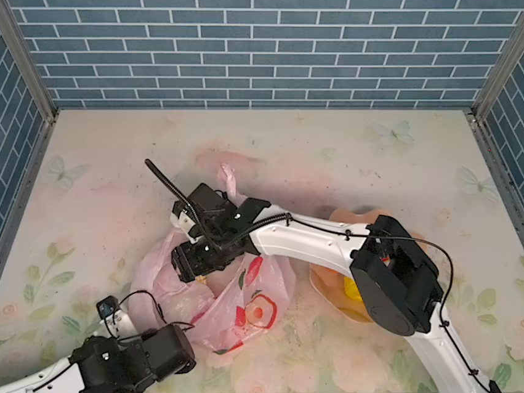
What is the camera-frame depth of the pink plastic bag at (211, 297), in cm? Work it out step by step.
Edges: (133, 279), (289, 315)
Real size ~ 28.3 cm
Apparent size = sqrt((289 - 133)**2 + (315 - 279)**2) = 160 px
Focal length ~ 450 px
Distance = focal length * real size / apparent size = 450 * 28.3 / 160 = 79.6 cm
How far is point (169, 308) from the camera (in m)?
0.820
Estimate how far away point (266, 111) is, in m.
1.235
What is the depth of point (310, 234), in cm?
61.9
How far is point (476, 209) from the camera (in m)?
1.054
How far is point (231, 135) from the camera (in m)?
1.186
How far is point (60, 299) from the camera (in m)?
0.907
